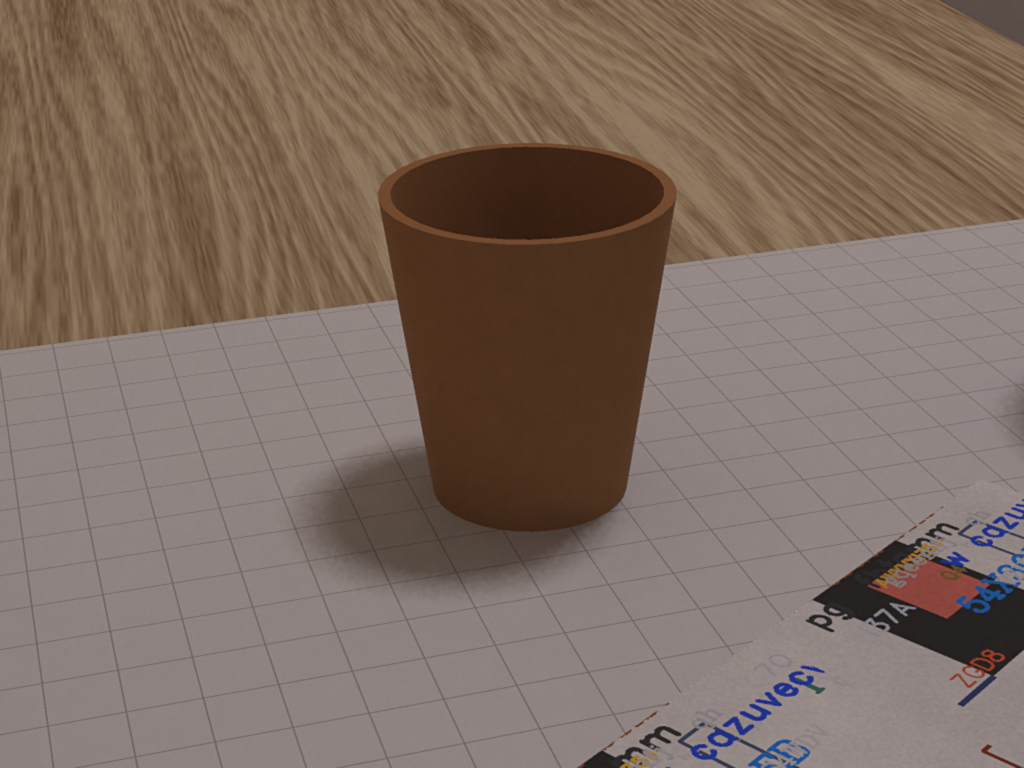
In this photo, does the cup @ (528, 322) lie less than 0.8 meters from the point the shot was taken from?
yes
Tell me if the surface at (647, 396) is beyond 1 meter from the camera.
no
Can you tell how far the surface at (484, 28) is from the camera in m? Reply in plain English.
The distance from the camera to the surface at (484, 28) is 0.903 meters.
